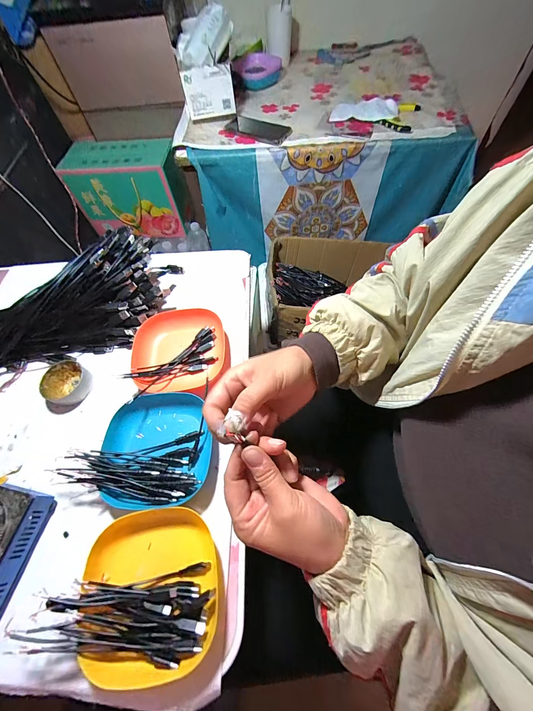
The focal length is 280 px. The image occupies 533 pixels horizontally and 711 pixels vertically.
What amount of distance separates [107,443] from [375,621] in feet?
1.15

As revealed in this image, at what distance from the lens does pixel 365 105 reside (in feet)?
2.29

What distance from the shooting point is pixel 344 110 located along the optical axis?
692 millimetres

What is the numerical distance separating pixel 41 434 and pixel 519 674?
531mm

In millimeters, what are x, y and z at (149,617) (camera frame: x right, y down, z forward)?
(-118, 263, 281)

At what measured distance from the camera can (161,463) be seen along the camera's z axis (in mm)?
359

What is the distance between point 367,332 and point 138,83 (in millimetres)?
929

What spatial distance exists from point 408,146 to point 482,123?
3.094ft

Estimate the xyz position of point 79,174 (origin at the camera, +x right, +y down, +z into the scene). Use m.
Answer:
(-0.532, -0.516, 0.796)

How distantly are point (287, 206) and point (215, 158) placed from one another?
21.9 cm

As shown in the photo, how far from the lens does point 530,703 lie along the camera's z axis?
164 mm

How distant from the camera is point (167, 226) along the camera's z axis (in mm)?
951

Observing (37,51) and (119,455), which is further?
(37,51)

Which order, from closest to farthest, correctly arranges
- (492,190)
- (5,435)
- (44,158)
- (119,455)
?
(492,190), (119,455), (5,435), (44,158)

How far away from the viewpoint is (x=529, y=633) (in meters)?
0.17

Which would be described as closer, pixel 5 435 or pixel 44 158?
pixel 5 435

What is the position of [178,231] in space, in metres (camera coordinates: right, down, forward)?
(-0.306, -0.428, 0.968)

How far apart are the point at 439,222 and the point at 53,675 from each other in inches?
25.11

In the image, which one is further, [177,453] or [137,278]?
[137,278]

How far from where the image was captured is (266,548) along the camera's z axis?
219 mm

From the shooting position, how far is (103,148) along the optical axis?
2.766 ft

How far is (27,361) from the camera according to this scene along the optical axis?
45.2 centimetres

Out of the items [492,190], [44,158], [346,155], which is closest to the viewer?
[492,190]
